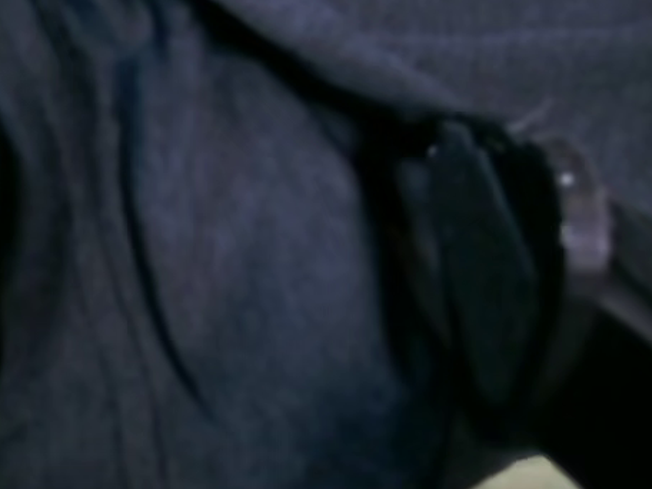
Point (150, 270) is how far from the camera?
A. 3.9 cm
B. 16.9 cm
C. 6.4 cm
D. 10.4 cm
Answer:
D.
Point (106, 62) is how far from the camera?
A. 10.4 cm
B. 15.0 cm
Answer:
A.
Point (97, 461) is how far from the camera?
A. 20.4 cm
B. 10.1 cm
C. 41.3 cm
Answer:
B.
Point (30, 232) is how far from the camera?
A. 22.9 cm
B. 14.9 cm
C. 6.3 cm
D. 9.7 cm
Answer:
D.
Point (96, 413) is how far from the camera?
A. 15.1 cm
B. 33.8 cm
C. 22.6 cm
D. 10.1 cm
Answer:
D.
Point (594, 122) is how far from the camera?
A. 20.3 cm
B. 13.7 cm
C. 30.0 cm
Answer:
B.
